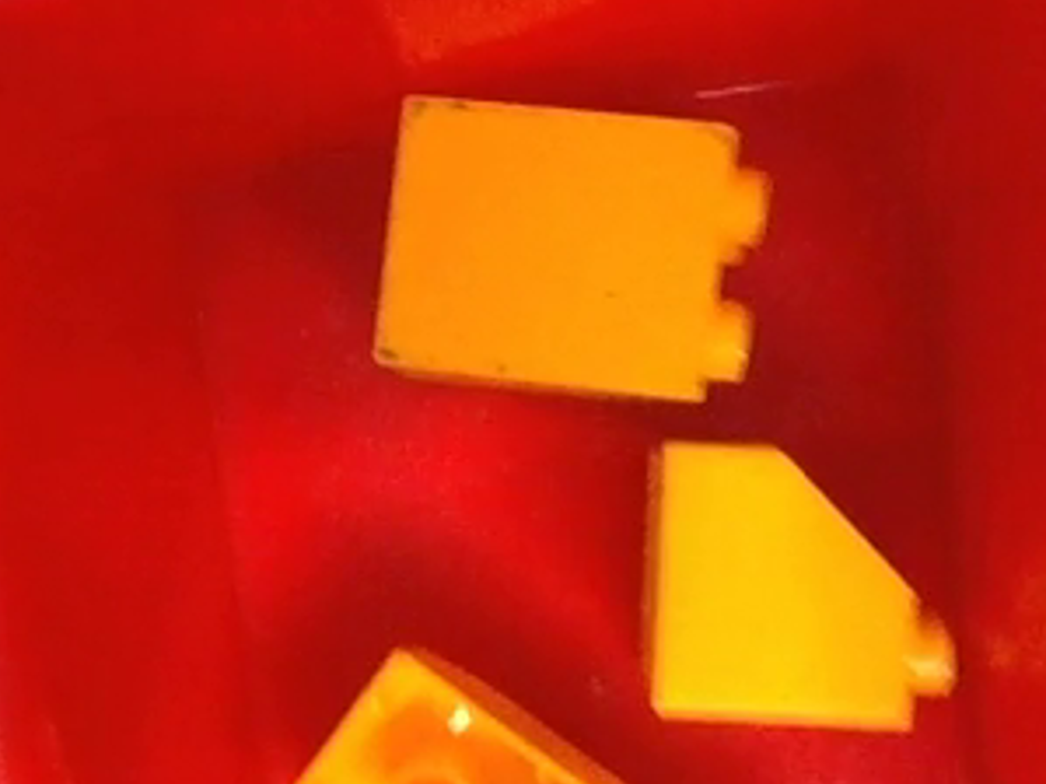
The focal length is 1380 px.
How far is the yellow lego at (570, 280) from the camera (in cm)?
15.7
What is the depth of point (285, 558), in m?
0.197
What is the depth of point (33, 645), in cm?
12.9
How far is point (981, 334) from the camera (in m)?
0.161
